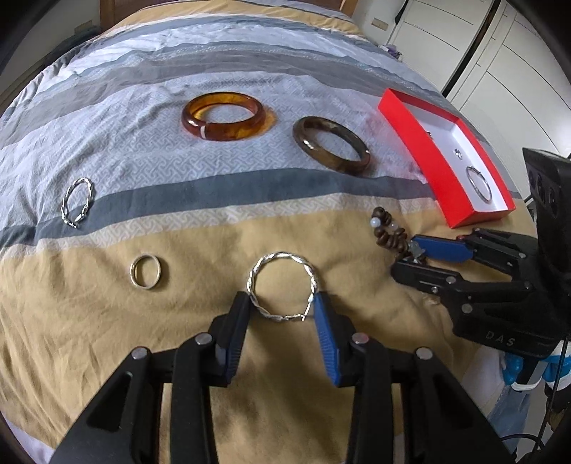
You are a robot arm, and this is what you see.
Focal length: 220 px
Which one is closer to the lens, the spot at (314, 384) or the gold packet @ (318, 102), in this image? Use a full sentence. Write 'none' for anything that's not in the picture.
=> none
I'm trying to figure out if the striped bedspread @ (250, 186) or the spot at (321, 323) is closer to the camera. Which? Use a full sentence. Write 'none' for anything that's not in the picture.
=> For the striped bedspread @ (250, 186) versus the spot at (321, 323), closer to the camera is the spot at (321, 323).
